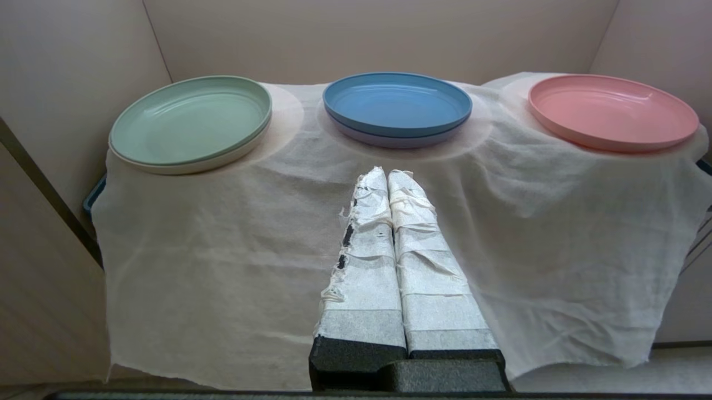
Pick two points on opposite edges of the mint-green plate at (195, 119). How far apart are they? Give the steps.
Real size ≈ 19.2 cm
Edge pixels: (109, 141), (271, 101)
Apparent size = √((271 − 109)² + (141 − 101)²) = 167 px
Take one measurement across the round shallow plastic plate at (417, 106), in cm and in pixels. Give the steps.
Real size ≈ 19.2 cm
Edge pixels: (324, 101), (471, 109)
Apparent size = √((471 − 324)² + (109 − 101)²) = 147 px
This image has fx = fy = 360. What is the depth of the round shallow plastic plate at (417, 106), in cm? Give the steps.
Depth = focal length × real size / apparent size = 360 × 19.2 / 147 = 47.0 cm
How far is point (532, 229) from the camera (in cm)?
44.0
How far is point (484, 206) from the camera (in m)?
0.432
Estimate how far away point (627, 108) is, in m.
0.505
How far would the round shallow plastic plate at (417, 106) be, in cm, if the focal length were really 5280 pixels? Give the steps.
Depth = focal length × real size / apparent size = 5280 × 19.2 / 147 = 689.6 cm
